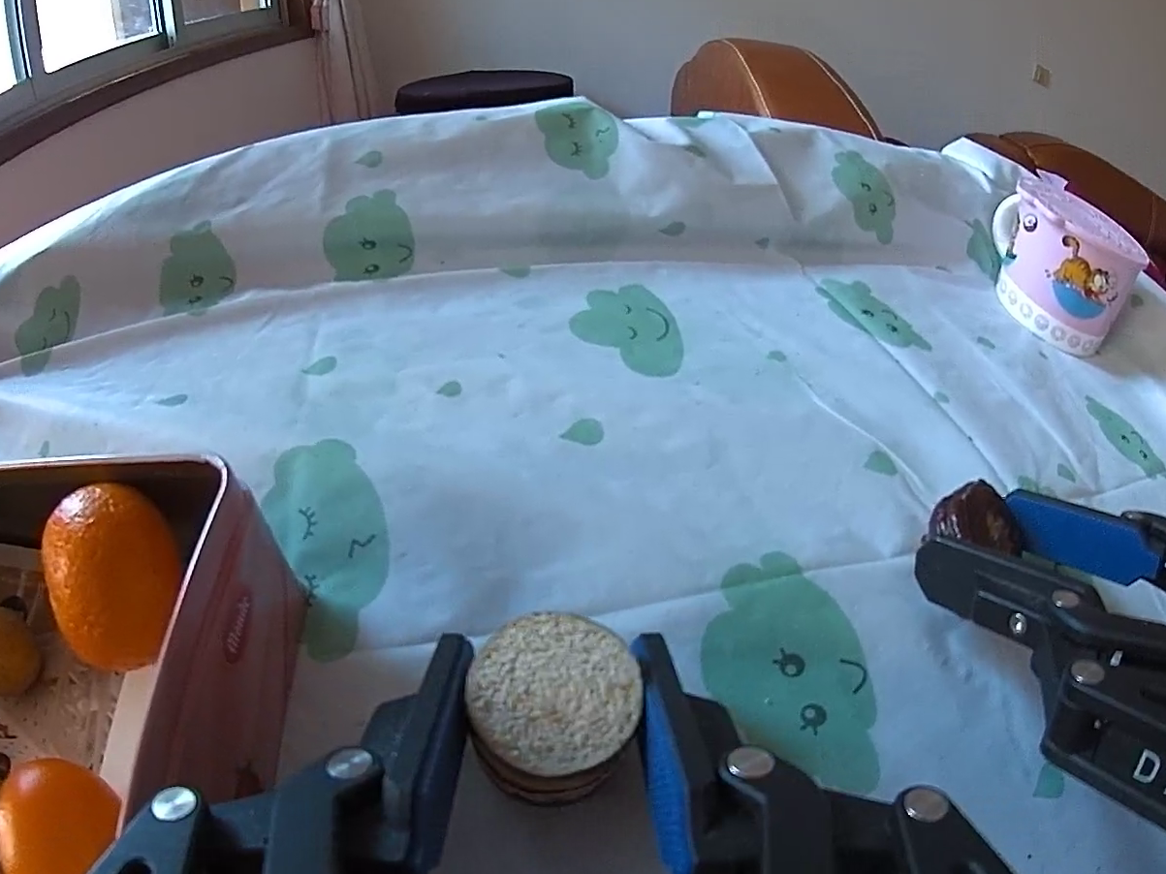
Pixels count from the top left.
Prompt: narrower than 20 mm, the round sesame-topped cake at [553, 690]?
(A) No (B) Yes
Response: A

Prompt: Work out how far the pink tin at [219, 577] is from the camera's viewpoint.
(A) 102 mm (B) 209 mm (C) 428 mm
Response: A

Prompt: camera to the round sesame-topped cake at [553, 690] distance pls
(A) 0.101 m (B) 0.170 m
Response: A

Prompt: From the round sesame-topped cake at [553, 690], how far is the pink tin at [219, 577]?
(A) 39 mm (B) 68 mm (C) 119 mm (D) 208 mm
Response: B

